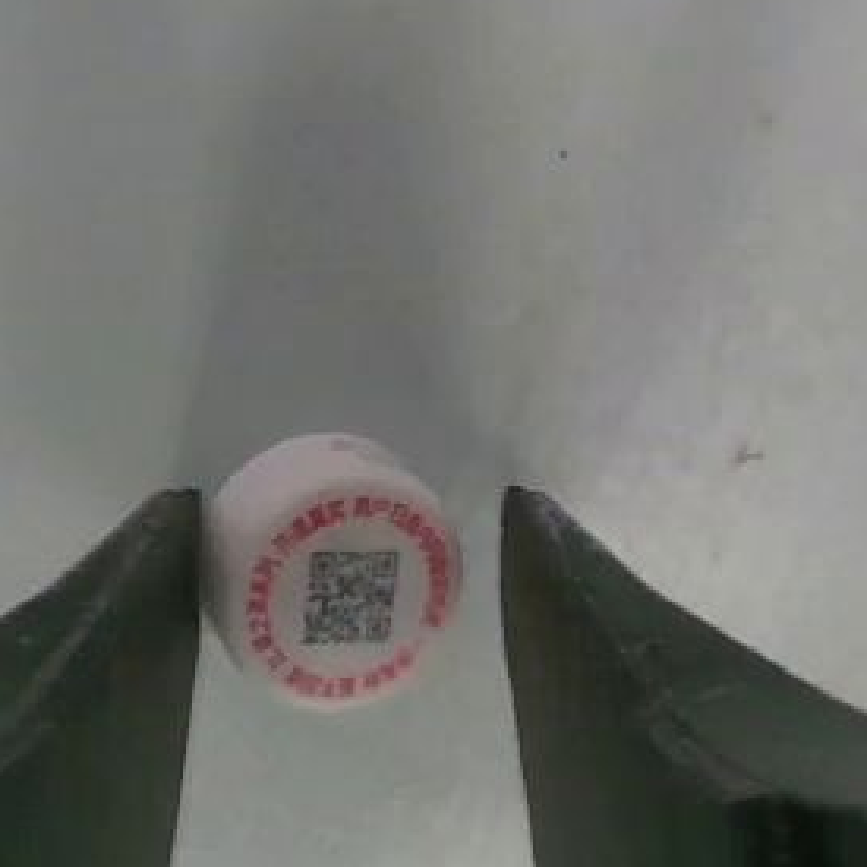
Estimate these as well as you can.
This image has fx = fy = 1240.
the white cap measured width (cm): 3.0
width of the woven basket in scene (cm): No woven basket in view
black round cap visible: No
